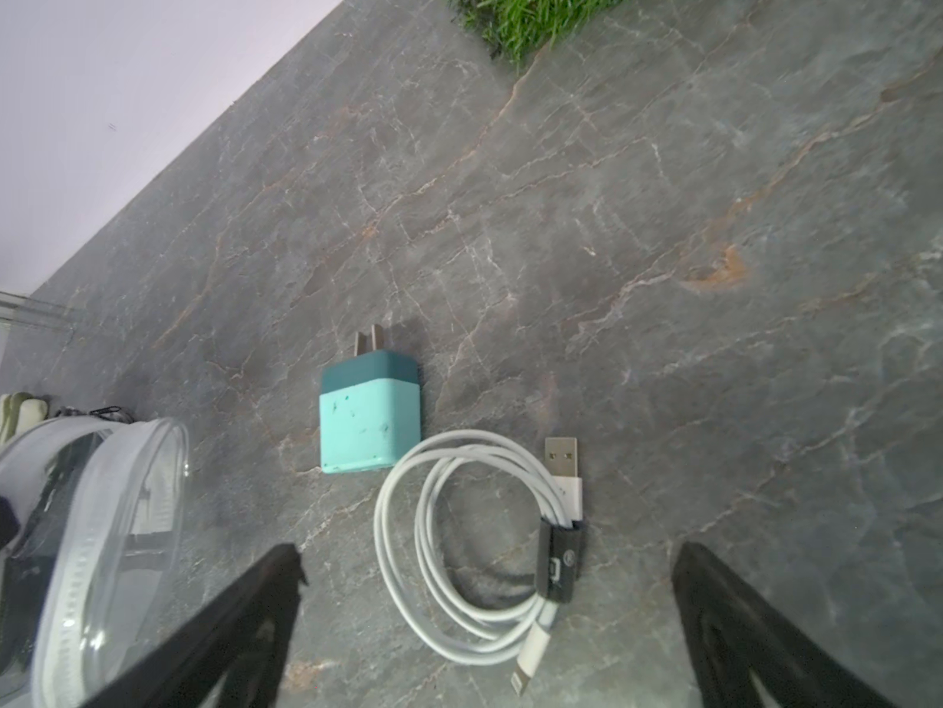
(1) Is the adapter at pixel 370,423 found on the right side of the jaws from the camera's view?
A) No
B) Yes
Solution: A)
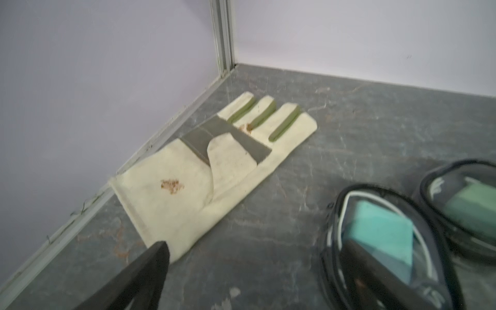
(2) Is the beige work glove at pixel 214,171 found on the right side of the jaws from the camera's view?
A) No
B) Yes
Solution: A)
